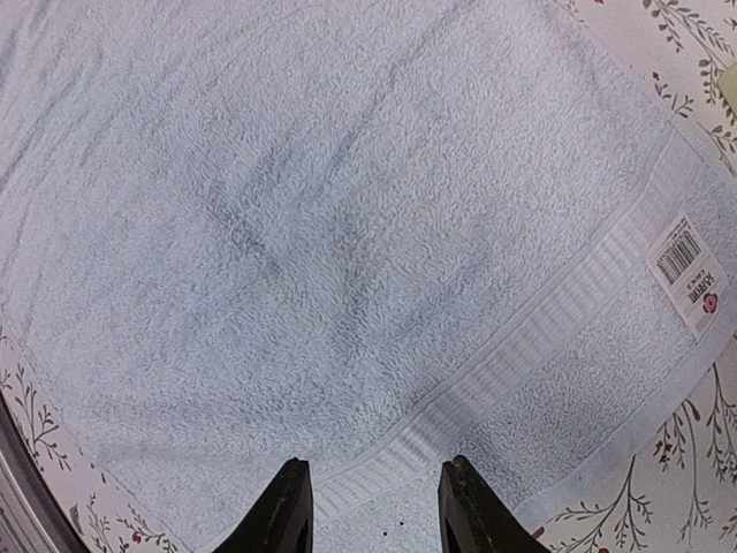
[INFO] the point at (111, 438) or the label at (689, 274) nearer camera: the label at (689, 274)
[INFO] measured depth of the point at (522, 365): 14 cm
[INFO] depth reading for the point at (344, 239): 15 cm
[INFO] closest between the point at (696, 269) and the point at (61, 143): the point at (696, 269)
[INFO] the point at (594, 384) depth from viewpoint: 14 cm
